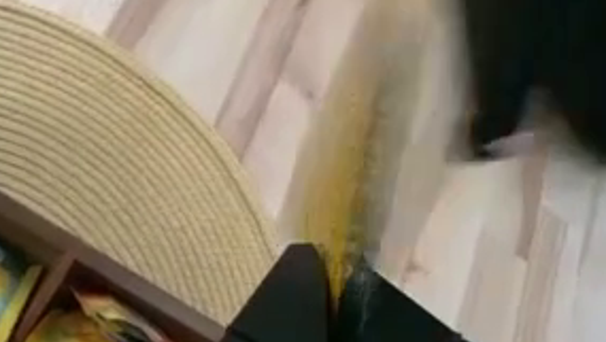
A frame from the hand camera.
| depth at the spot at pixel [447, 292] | 42.9 cm |
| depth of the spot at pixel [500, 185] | 47.8 cm |
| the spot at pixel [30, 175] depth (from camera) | 32.1 cm |
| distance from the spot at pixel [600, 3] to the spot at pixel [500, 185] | 40.5 cm |
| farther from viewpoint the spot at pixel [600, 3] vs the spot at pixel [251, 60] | The spot at pixel [251, 60] |
